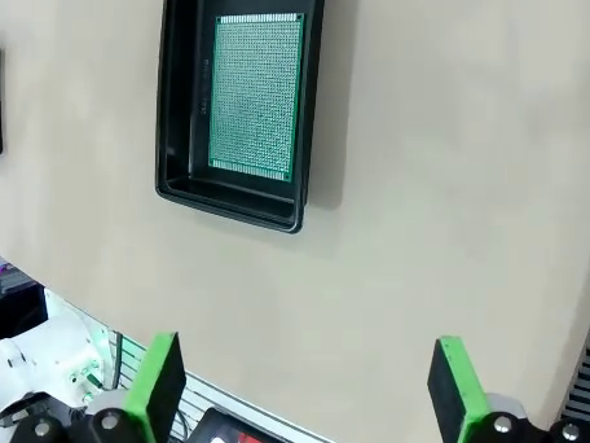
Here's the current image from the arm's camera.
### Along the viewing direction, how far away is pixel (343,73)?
Roughly 292 mm from the viewpoint.

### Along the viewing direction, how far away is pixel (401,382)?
Roughly 317 mm from the viewpoint.

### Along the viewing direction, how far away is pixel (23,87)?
Roughly 533 mm from the viewpoint.

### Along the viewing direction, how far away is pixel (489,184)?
Roughly 256 mm from the viewpoint.

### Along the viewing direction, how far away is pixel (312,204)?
Roughly 326 mm from the viewpoint.

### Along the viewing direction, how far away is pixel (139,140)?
Roughly 414 mm from the viewpoint.

